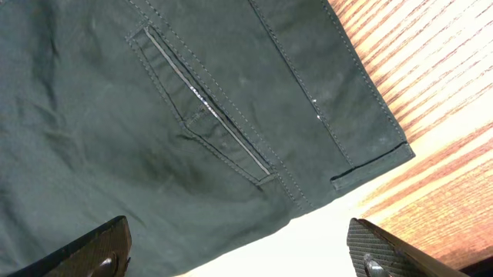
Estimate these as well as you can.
Q1. Aligning with the cloth near (154,91). Lateral correction? Vertical correction? Use a full sentence.
A1. The planar move that aligns the end effector with the cloth near (154,91) is 2.5 in left and 1.1 in up.

Q2. How far laterally do the gripper fingers have to travel to be aligned with the back pocket near (208,115)? Use a full sentence.
A2. The lateral offset of the back pocket near (208,115) from the gripper fingertips is 1.0 in left.

Q3. From the fingertips, how far forward (along the gripper axis) is the cloth near (154,91)? Use a full sentence.
A3. In the pointing direction, the distance still to close between the jaws and the cloth near (154,91) is 4.0 in.

